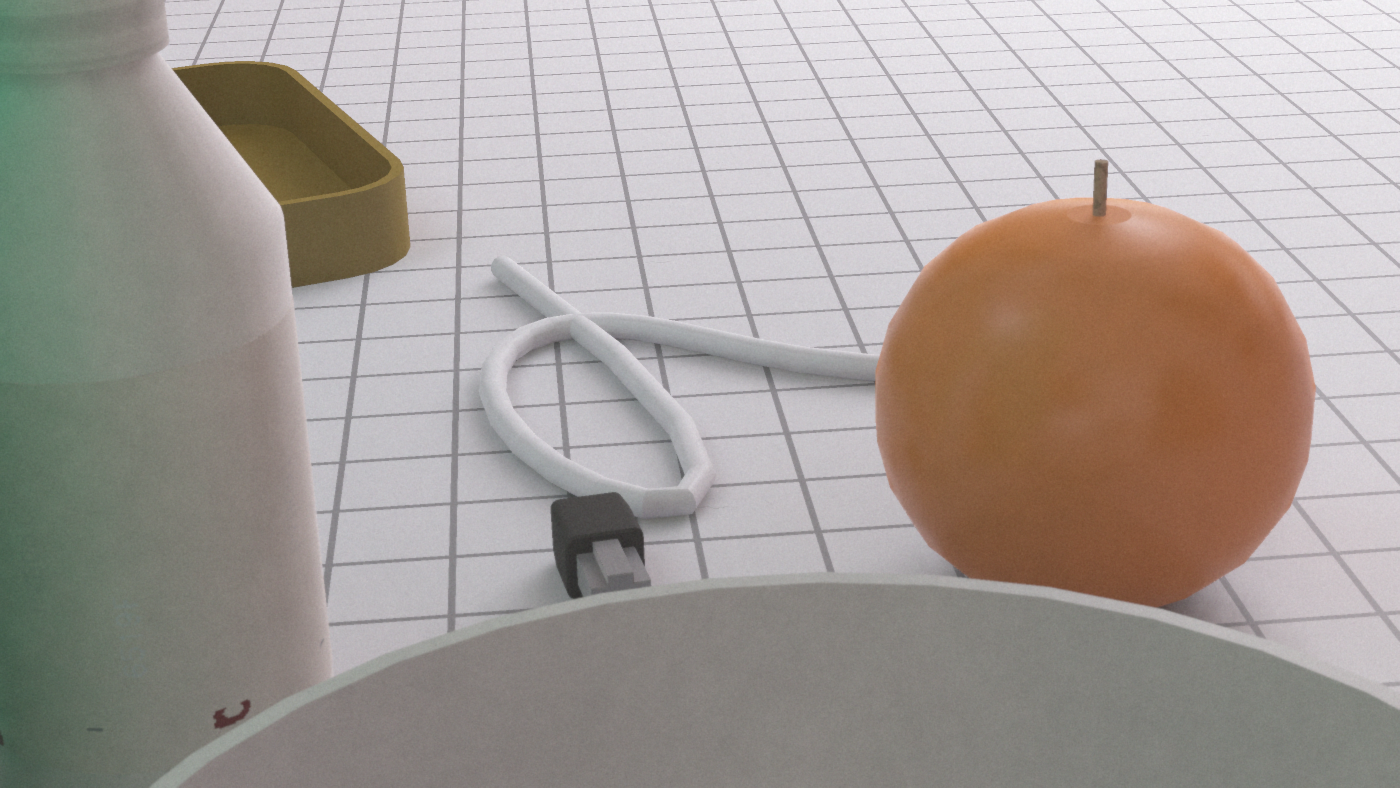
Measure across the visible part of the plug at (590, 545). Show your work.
Physical size ≈ 1.8 cm
Edges: (553, 551), (643, 537)
Size in pixels = sqrt((643 - 553)^2 + (551 - 537)^2) = 91 px
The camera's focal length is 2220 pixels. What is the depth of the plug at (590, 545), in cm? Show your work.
Distance = focal length * physical size / size in pixels = 2220 * 1.8 / 91 = 43.9 cm
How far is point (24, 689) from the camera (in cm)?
35.3
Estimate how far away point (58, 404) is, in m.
0.330
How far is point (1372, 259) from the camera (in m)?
0.601
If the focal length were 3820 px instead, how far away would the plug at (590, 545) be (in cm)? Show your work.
Distance = focal length * physical size / size in pixels = 3820 * 1.8 / 91 = 75.6 cm
